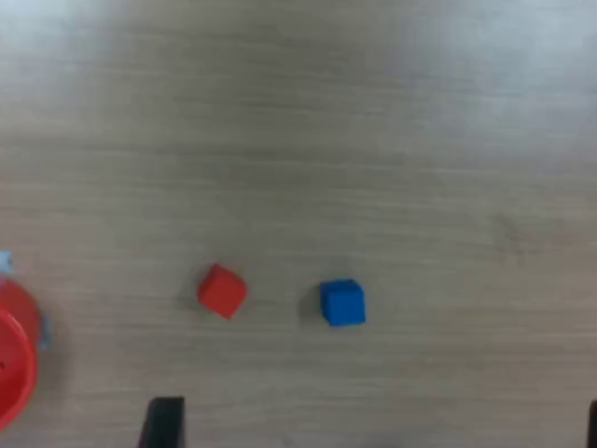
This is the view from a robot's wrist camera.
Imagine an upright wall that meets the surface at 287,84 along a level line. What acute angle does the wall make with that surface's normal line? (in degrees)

0 degrees

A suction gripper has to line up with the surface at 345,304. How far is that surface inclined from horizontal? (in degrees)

6 degrees

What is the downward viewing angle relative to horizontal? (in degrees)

72 degrees

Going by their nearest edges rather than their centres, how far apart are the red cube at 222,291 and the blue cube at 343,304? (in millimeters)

59 millimetres

